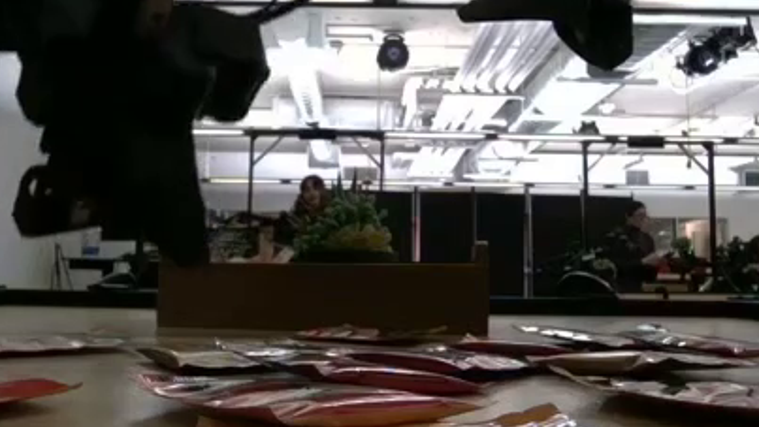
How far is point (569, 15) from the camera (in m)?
0.376
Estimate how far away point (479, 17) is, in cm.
37.8
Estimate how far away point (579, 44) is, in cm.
42.8
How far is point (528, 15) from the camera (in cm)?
37.6
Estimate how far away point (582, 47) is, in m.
0.424
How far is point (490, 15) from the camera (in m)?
0.377
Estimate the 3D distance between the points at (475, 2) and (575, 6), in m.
0.059
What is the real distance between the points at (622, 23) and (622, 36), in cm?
1.0
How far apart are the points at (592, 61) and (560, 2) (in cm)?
6.5
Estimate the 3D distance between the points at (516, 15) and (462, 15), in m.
0.033
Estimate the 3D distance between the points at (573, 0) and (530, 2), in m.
0.025
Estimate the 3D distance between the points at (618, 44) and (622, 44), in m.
0.003
